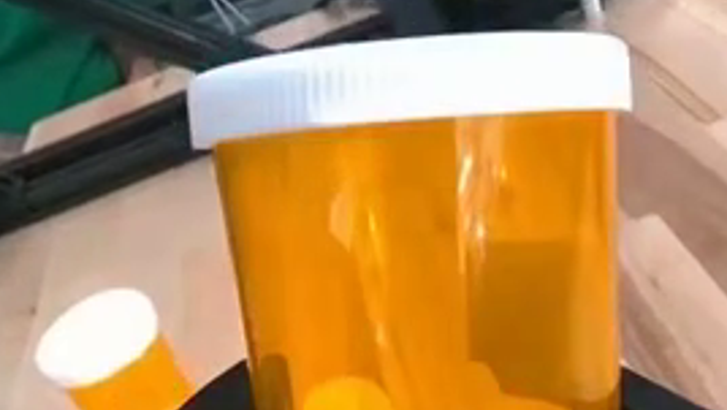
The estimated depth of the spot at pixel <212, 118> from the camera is 3.2 in.
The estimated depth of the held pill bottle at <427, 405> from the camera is 3.1 in.
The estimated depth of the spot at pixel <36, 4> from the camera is 20.0 in.
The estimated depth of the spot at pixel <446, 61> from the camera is 2.9 in.
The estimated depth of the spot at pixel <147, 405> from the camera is 12.5 in.
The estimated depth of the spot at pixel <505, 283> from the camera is 3.0 in.
